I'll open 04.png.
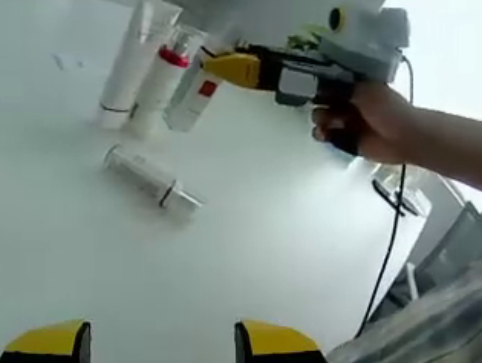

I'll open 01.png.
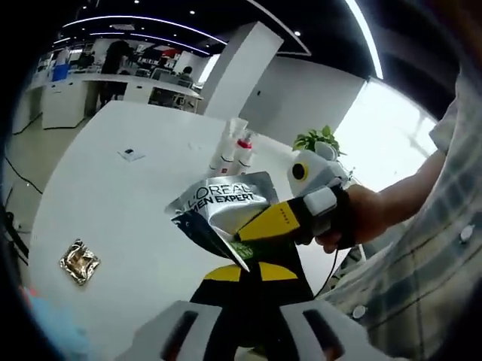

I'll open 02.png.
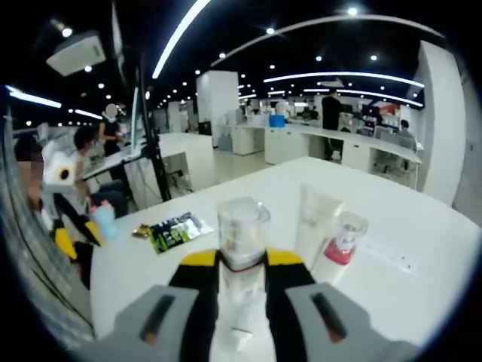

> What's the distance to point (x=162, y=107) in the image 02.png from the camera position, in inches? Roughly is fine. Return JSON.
{"result_in": 181}
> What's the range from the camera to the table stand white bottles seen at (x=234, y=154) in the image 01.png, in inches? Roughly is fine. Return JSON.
{"result_in": 17}
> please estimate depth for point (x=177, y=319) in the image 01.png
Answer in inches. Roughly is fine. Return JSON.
{"result_in": 2}
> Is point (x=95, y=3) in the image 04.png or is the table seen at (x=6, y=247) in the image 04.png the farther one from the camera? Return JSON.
{"result": "point (x=95, y=3) in the image 04.png"}
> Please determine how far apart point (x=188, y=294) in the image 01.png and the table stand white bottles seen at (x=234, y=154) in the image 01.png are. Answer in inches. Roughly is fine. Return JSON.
{"result_in": 14}
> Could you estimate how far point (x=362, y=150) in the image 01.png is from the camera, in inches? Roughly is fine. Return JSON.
{"result_in": 76}
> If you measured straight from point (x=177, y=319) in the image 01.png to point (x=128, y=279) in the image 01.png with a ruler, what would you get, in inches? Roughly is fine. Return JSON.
{"result_in": 7}
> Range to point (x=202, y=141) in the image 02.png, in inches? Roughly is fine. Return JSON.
{"result_in": 76}
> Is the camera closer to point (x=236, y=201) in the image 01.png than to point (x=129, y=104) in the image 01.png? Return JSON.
{"result": true}
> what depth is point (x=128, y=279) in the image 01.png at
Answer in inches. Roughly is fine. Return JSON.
{"result_in": 6}
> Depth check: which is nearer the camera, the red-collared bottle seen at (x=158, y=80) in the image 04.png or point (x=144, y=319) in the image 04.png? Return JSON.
{"result": "point (x=144, y=319) in the image 04.png"}
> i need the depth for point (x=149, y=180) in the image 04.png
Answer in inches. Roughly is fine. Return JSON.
{"result_in": 14}
